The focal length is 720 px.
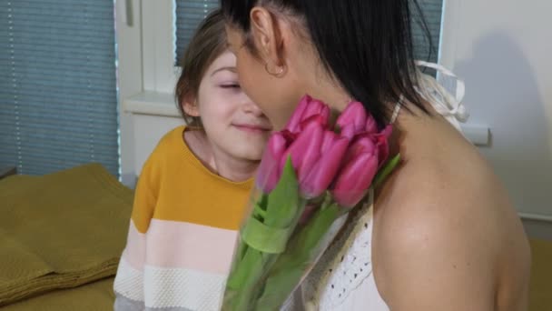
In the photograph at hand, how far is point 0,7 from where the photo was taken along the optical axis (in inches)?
89.7

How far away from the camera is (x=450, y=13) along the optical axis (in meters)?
1.89

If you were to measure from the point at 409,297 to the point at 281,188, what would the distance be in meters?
0.15

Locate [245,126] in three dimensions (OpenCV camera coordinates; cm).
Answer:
(-5, -4, 108)

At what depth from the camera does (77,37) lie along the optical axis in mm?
2258

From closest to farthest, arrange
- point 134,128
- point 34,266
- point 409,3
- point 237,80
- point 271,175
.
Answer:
point 271,175, point 409,3, point 237,80, point 34,266, point 134,128

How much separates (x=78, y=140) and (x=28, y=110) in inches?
7.6

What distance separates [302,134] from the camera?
25.4 inches

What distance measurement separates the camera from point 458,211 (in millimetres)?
667

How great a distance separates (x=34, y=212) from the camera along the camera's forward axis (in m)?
1.77

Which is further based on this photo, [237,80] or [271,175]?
[237,80]

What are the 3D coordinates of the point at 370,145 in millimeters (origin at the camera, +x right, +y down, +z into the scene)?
(87, -9, 658)

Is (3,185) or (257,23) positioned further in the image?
(3,185)

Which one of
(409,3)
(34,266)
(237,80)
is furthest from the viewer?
(34,266)

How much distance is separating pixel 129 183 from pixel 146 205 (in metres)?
1.14

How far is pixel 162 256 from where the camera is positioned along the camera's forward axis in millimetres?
1181

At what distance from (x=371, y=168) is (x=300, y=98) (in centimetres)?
14

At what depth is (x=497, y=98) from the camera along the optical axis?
72.0 inches

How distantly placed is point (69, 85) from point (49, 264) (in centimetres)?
94

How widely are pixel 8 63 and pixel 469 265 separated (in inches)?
79.7

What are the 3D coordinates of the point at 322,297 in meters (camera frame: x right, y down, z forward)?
(0.06, 0.17, 0.85)

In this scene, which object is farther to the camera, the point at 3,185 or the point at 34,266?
the point at 3,185

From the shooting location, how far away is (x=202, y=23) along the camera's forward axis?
1.17 m
